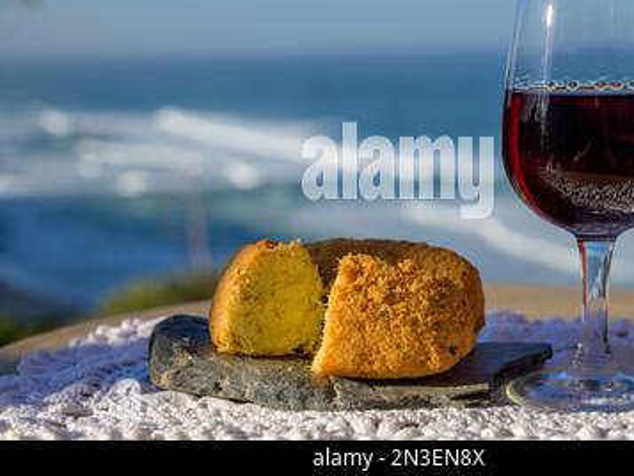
What distance is the wine glass from the camera at?

Roughly 63.0 cm.

How far off is the red port wine at pixel (597,151) from whoever took this picture?

Around 63.1 cm.

What distance is the glass stem from the camera at?

Approximately 65.5 cm.

How far back from the lens is the dark stone plate?

Depth: 63.3 cm.

Along the viewing direction, how far away is the glass foot?

Looks like 64.1 cm.

